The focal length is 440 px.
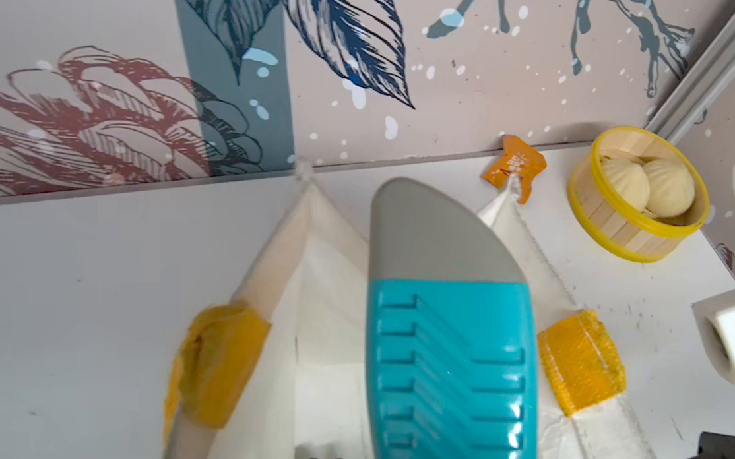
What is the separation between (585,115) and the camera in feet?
2.058

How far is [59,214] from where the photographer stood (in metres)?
0.452

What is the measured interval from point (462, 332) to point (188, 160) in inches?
18.81

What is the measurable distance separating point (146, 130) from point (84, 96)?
1.96 inches

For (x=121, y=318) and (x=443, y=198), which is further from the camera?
(x=121, y=318)

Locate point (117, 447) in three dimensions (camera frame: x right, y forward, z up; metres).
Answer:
(-0.175, 0.349, -0.149)

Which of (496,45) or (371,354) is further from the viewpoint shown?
(496,45)

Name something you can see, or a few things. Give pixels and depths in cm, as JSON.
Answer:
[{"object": "knife", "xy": [454, 416], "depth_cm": 7.6}]

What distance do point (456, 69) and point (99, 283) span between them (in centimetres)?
40.2

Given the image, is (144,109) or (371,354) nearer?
(371,354)

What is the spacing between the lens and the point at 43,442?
0.347 m

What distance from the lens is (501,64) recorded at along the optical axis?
20.79 inches

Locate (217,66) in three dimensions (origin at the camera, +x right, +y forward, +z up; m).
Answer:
(-0.129, 0.453, 0.137)

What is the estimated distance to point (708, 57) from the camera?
557 mm

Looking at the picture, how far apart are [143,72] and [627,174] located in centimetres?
50.2

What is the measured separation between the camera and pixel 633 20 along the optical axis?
523 mm

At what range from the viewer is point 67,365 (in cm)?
37.9

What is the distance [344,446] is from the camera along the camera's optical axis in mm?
360
